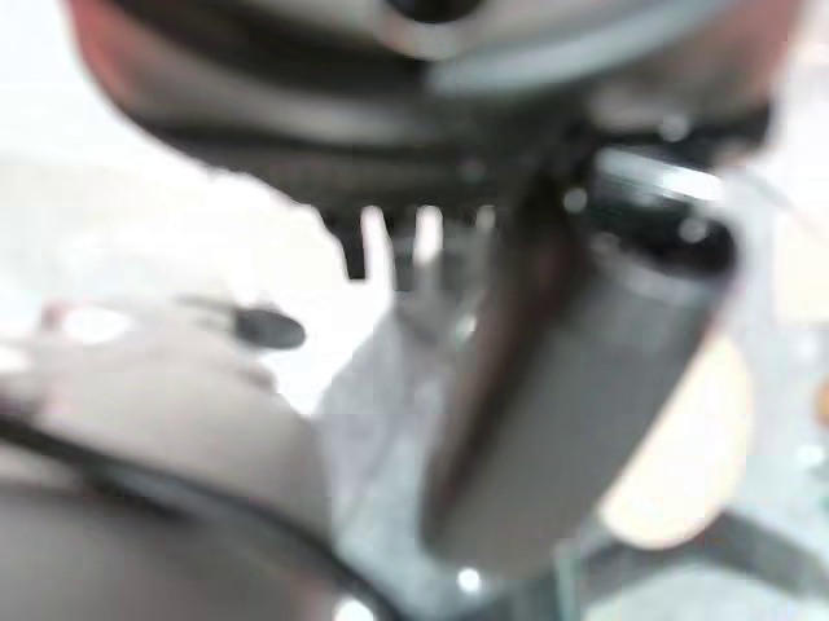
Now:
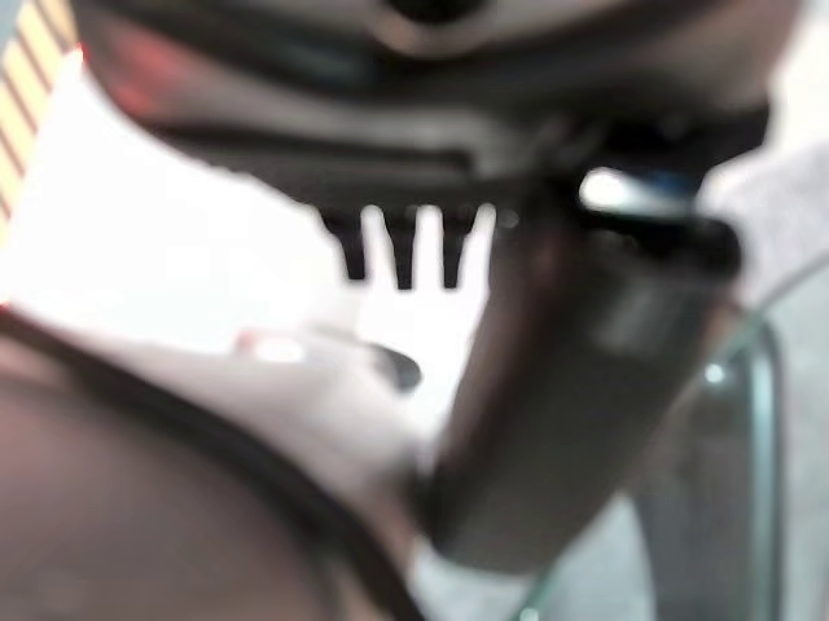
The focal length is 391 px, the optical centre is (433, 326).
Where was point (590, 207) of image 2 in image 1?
moved
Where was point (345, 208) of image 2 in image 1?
on the gripper
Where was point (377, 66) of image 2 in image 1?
on the gripper
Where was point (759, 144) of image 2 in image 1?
on the gripper
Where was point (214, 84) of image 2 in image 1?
on the gripper
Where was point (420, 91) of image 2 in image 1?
on the gripper
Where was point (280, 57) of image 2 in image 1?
on the gripper
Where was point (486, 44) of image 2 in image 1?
on the gripper
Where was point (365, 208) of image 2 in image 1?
on the gripper
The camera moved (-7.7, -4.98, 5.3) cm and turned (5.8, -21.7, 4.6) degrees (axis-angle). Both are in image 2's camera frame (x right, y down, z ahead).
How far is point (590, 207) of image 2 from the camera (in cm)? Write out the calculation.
Match in image 1: it moved, so can't triangulate
Depth ≈ 5.3 cm
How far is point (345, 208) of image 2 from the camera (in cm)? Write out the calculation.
Match in image 1: it moves with the camera, so can't triangulate
Depth ≈ 7.6 cm
